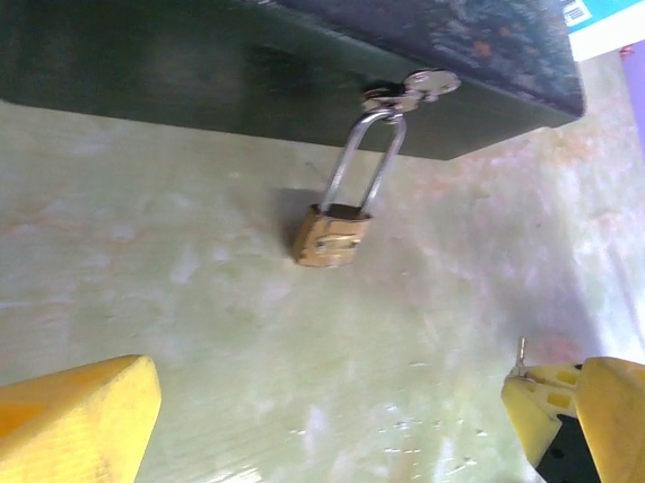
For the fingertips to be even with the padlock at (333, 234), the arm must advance 3.5 inches.
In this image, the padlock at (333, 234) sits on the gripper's left.
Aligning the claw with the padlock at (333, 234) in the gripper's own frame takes 0.6 inches left and 1.0 inches down.
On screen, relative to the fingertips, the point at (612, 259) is higher.
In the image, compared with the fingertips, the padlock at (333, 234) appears higher.
